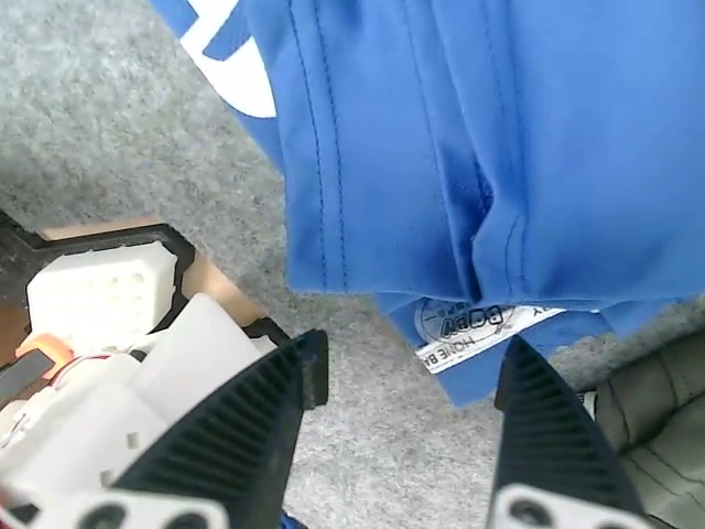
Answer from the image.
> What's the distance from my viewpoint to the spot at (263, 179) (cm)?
Approximately 16.7 centimetres.
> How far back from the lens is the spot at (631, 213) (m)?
Approximately 0.128 metres.
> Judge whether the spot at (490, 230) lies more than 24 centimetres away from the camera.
No.
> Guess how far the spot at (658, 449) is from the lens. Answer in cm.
Approximately 16.3 centimetres.
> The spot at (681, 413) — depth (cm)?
Approximately 16.4 centimetres.
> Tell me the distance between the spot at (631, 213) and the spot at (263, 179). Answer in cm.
Approximately 11.0 centimetres.
